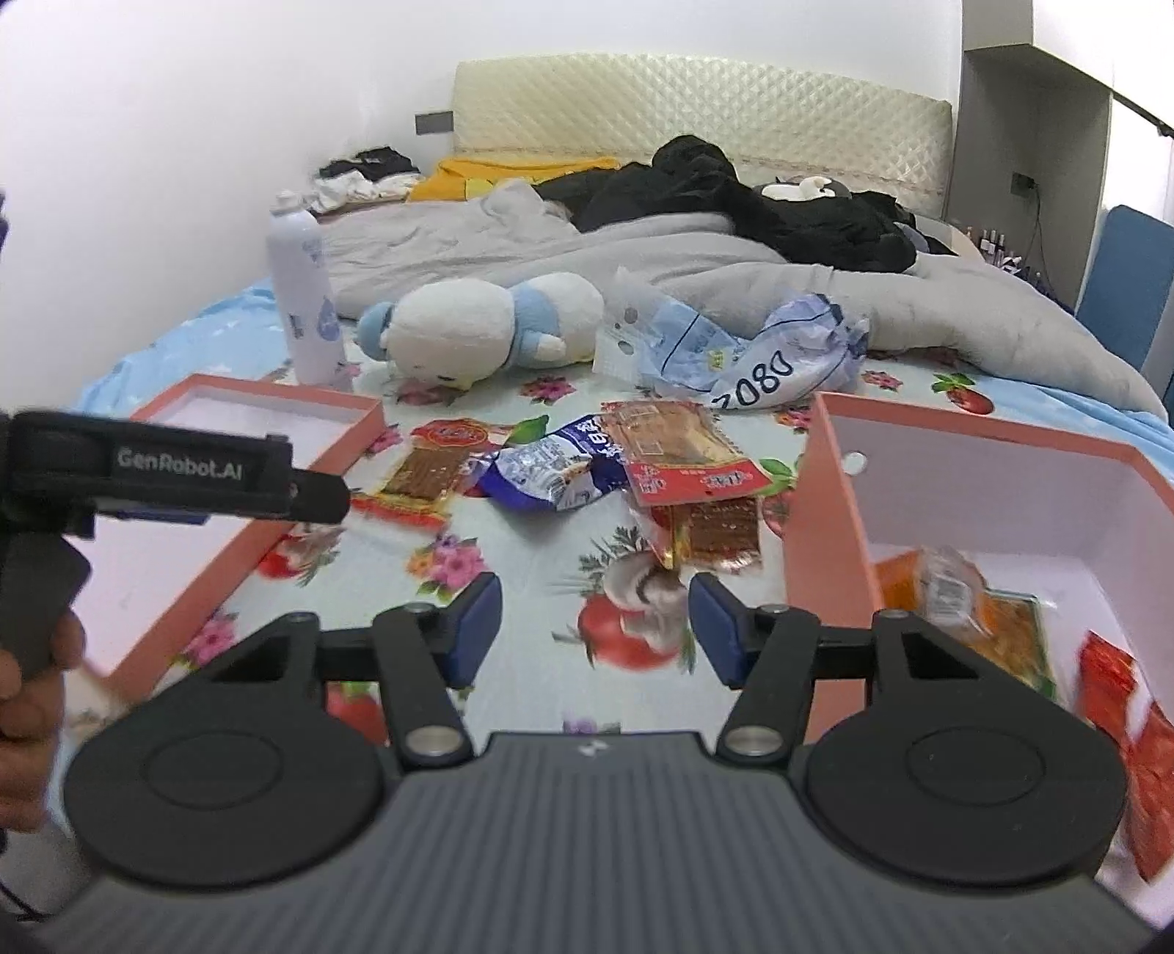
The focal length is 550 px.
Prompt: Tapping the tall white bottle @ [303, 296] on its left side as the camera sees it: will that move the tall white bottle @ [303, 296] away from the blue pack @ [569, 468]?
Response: no

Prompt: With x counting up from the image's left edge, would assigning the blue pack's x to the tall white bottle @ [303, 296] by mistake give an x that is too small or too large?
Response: too large

